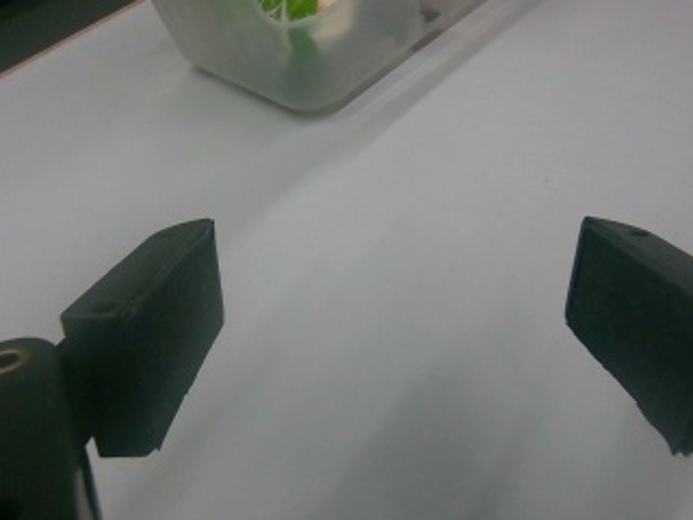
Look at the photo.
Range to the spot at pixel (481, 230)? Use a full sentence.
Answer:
Looking through the camera, the spot at pixel (481, 230) is about 0.174m away.
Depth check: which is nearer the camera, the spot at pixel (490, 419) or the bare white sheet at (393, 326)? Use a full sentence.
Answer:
Between the spot at pixel (490, 419) and the bare white sheet at (393, 326), the one closer to the camera is the spot at pixel (490, 419).
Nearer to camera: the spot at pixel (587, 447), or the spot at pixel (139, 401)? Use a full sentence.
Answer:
Looking at the spot at pixel (587, 447) and the spot at pixel (139, 401), the camera sits closer to the spot at pixel (139, 401).
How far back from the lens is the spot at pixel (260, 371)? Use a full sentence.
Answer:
In this image, the depth of the spot at pixel (260, 371) is roughly 0.154m.
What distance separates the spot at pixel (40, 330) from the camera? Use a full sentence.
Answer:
The camera is separated from the spot at pixel (40, 330) by 0.183m.
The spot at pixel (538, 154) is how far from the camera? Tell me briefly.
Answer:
The spot at pixel (538, 154) is at a depth of 0.195m.
